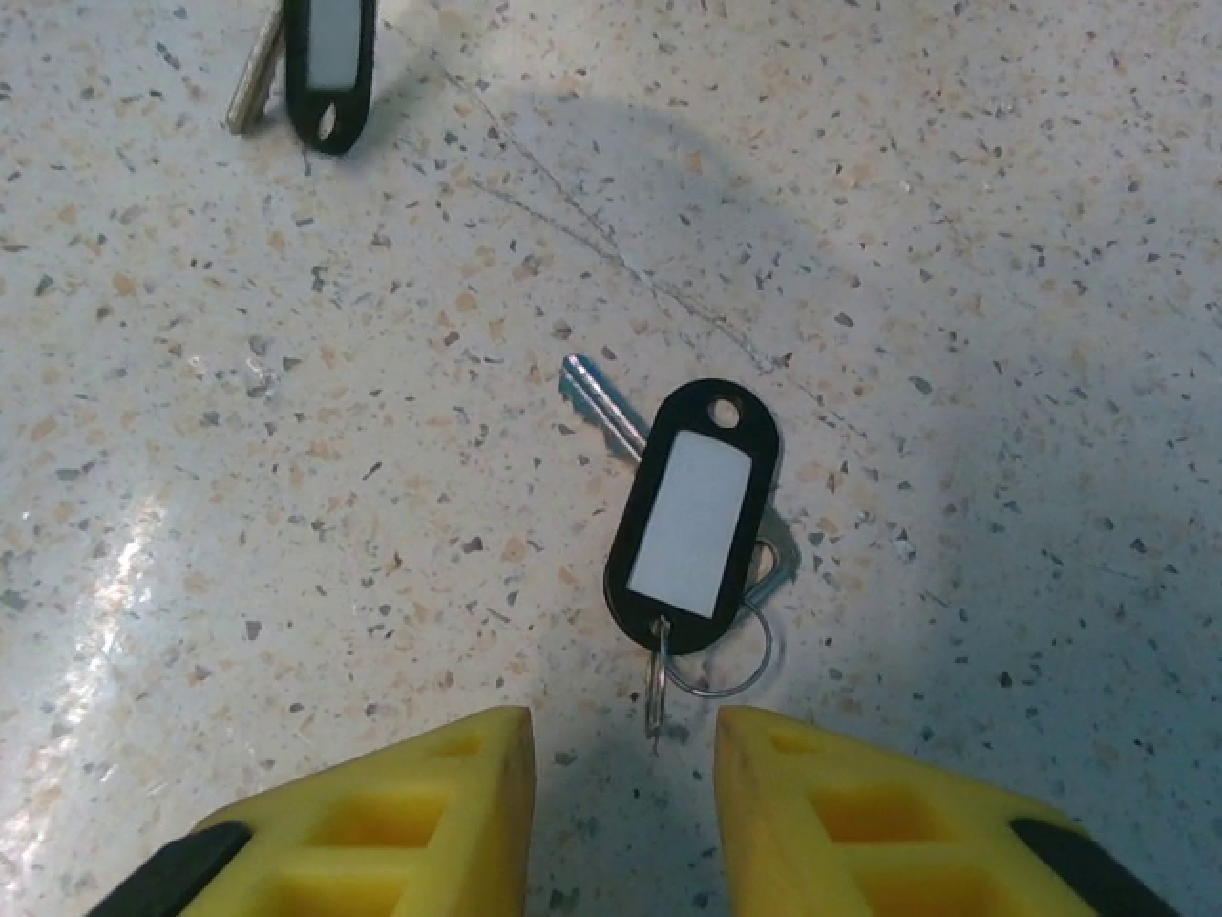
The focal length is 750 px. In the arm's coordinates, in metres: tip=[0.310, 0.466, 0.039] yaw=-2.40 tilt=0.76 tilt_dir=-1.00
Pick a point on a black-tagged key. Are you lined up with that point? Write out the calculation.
Black-tagged key: at (692, 512)
Spot straight below the gripper: (599, 733)
Gap right in the picture ≈ 0.016 m
Gap up in the picture ≈ 0.035 m
Picture right, in the arm's axes = (cos(yaw), sin(yaw)) = (cos(-2.40), sin(-2.40)) = (-0.737, -0.675)
Picture up, in the arm's axes = (-sin(yaw), cos(yaw)) = (0.675, -0.737)
Move = gap right · picture right + gap up · picture up = 0.016 · (-0.737, -0.675) + 0.035 · (0.675, -0.737) = (0.012, -0.037) m
New position = tip + move = (0.310, 0.466) + (0.012, -0.037) = (0.322, 0.429) m
Length of the move = √(0.012² + (-0.037)²) = 0.039 m
Lined up (within 0.02 m)? 0.039 ≥ 0.02, so no
